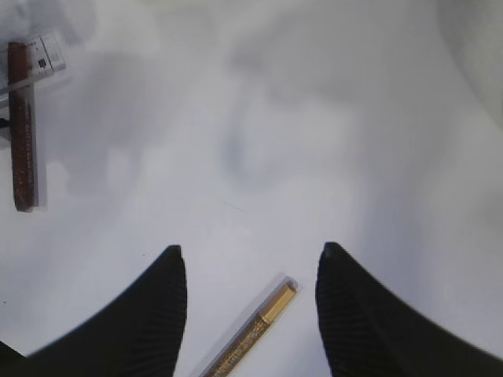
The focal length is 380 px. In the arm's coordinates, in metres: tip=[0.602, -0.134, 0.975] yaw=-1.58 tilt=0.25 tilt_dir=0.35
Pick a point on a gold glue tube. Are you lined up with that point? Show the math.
Gold glue tube: pixel (252, 333)
Spot straight below the gripper: (265, 161)
Gap right in the image ≈ -0.009 m
Gap up in the image ≈ -0.134 m
Image right, in the arm's axes = (cos(yaw), sin(yaw)) = (cos(-1.58), sin(-1.58)) = (-0.009, -1.000)
Image up, in the arm's axes = (-sin(yaw), cos(yaw)) = (1.000, -0.009)
Move = gap right × image right + gap up × image up = -0.009 × (-0.009, -1.000) + (-0.134) × (1.000, -0.009) = (-0.134, 0.010) m
Target = tip + move = (0.602, -0.134) + (-0.134, 0.010) = (0.468, -0.124) m
Distance to move = √((-0.134)² + 0.010²) = 0.134 m
Lined up (within 0.02 m)? 0.134 ≥ 0.02, so no
